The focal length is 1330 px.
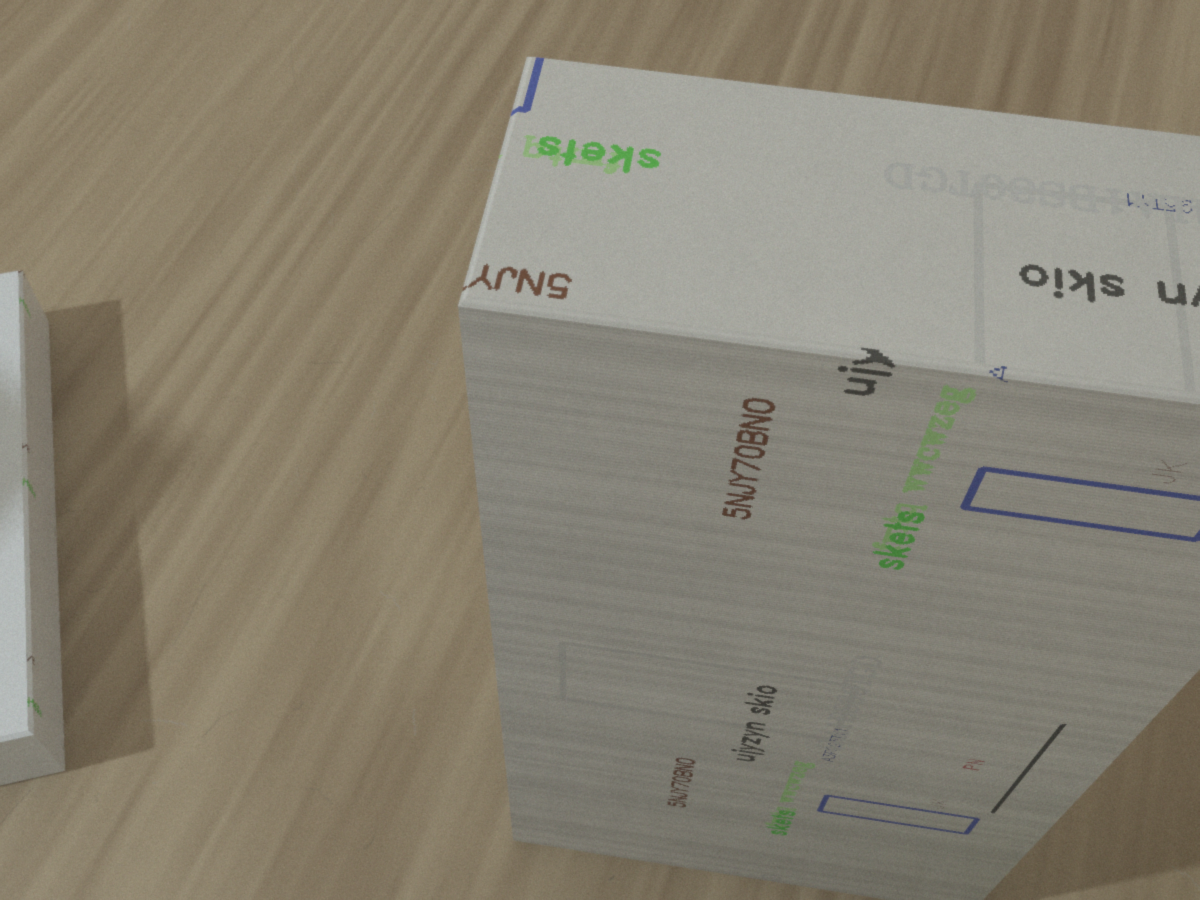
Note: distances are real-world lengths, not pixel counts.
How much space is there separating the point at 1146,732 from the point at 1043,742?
0.11 m

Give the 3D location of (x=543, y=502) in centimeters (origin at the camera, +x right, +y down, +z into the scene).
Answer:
(-0.7, 0.6, 15.4)

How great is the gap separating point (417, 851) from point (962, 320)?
0.581ft

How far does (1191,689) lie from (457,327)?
18.9 cm

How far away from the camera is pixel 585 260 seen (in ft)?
0.42

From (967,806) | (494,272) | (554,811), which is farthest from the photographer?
(554,811)

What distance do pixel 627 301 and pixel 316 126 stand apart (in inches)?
10.69

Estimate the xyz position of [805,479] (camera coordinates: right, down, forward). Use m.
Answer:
(0.022, 0.003, 0.142)

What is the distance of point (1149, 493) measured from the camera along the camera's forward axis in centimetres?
13.5

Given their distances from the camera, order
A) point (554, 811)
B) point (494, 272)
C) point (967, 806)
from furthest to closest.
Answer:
1. point (554, 811)
2. point (967, 806)
3. point (494, 272)

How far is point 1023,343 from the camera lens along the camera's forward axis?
12.5 cm

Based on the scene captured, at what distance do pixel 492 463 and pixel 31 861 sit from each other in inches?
6.55

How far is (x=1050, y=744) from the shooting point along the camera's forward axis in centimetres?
18.8

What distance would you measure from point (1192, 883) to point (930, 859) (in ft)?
0.21

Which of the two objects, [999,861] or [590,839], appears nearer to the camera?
[999,861]

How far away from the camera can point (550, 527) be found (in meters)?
0.16

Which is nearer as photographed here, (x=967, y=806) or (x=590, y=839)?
(x=967, y=806)

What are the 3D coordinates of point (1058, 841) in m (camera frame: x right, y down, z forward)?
(0.091, 0.078, 0.265)

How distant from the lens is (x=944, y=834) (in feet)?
0.73

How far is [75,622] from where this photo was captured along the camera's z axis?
28.7 cm

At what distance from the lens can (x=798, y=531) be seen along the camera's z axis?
151 mm

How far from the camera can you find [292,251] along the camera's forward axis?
34.8 centimetres
